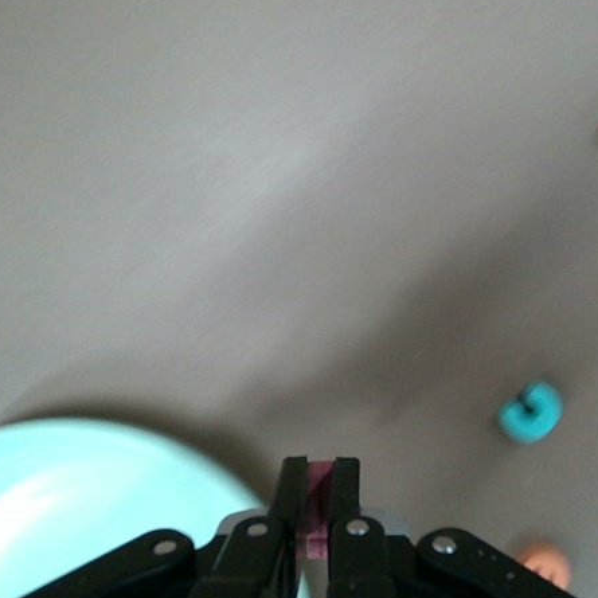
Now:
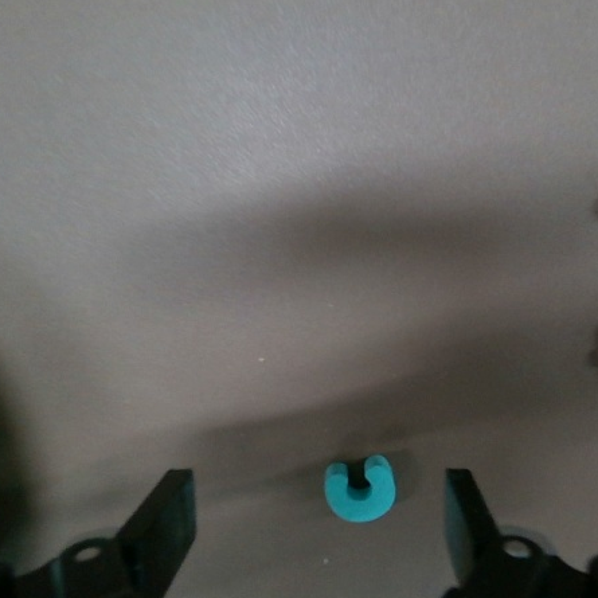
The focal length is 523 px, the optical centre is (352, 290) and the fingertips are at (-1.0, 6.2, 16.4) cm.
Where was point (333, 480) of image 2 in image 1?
[508, 415]
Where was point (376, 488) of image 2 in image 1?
[543, 405]
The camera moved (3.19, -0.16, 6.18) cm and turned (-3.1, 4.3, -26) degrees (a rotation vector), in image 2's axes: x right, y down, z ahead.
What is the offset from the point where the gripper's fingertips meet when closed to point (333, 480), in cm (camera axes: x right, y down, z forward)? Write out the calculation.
Same point in image 1: (508, 415)
Lens distortion: small
Without the rotation = (508, 415) rotated by (3.1, -4.3, 26) degrees = (404, 430)
Shift in x = 404 − 333 = 71 px
Pixels from centre = 404 − 352 = 52 px
Depth = (focal length × move right − pixels from centre × move ahead) ÷ shift = (523 × 3.19 − 52 × 6.18) ÷ 71 = (1668.37 − 321.36) ÷ 71 = 1347.01 ÷ 71 = 19.0 cm
Right of the camera = (x − centre x) × depth ÷ focal length = (333 − 352) × 19.0 ÷ 523 = -0.7 cm
Down from the camera = (y − centre y) × depth ÷ focal length = (480 − 290) × 19.0 ÷ 523 = 6.9 cm
Offset = (right, down, depth) − fingertips = (-0.7, 6.9, 19.0) − (-1.0, 6.2, 16.4) = (0.3, 0.7, 2.6) cm
Would closing now pinch that exact spot? no
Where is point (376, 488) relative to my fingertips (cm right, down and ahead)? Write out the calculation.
Same point in image 1: (543, 405)
Lens distortion: small
Without the rotation = (543, 405) rotated by (3.1, -4.3, 26) degrees = (438, 435)
Shift in x = 438 − 376 = 62 px
Pixels from centre = 438 − 352 = 86 px
Depth = (focal length × move right − pixels from centre × move ahead) ÷ shift = (523 × 3.19 − 86 × 6.18) ÷ 62 = (1668.37 − 531.48) ÷ 62 = 1136.89 ÷ 62 = 18.3 cm
Right of the camera = (x − centre x) × depth ÷ focal length = (376 − 352) × 18.3 ÷ 523 = 0.8 cm
Down from the camera = (y − centre y) × depth ÷ focal length = (488 − 290) × 18.3 ÷ 523 = 6.9 cm
Offset = (right, down, depth) − fingertips = (0.8, 6.9, 18.3) − (-1.0, 6.2, 16.4) = (1.8, 0.7, 1.9) cm
Would closing now pinch that exact spot? no
